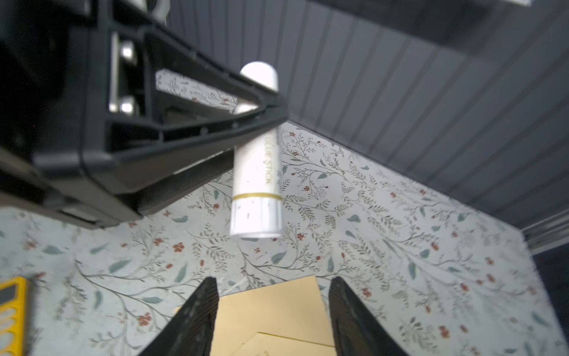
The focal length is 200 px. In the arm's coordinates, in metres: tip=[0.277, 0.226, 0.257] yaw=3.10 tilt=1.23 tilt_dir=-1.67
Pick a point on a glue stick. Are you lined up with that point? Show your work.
Glue stick: pixel (257, 200)
Going straight down, the gripper lands at: (242, 345)
Offset right in the picture ~ -0.012 m, after correcting for the viewing angle (in raw pixels, the point is right of the landing spot)
Offset up in the picture ~ 0.025 m
Picture right, in the arm's axes = (cos(yaw), sin(yaw)) = (cos(3.10), sin(3.10)) = (-0.999, 0.042)
Picture up, in the arm's axes = (-sin(yaw), cos(yaw)) = (-0.042, -0.999)
Move = offset right * picture right + offset up * picture up = -0.012 * (-0.999, 0.042) + 0.025 * (-0.042, -0.999) = (0.011, -0.025) m
Goal = tip + move = (0.277, 0.226) + (0.011, -0.025) = (0.288, 0.201) m
Distance to move = sqrt(0.011**2 + (-0.025)**2) = 0.027 m
Lined up (within 0.02 m)? 0.027 >= 0.02, so no
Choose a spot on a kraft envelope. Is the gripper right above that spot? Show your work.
Kraft envelope: pixel (281, 309)
Going straight down, the gripper lands at: (242, 345)
Offset right in the picture ~ 0.054 m
Offset up in the picture ~ 0.040 m
Picture right, in the arm's axes = (cos(yaw), sin(yaw)) = (cos(3.10), sin(3.10)) = (-0.999, 0.042)
Picture up, in the arm's axes = (-sin(yaw), cos(yaw)) = (-0.042, -0.999)
Move = offset right * picture right + offset up * picture up = 0.054 * (-0.999, 0.042) + 0.040 * (-0.042, -0.999) = (-0.056, -0.038) m
Goal = tip + move = (0.277, 0.226) + (-0.056, -0.038) = (0.221, 0.188) m
Distance to move = sqrt((-0.056)**2 + (-0.038)**2) = 0.068 m
Lined up (within 0.02 m)? 0.068 >= 0.02, so no
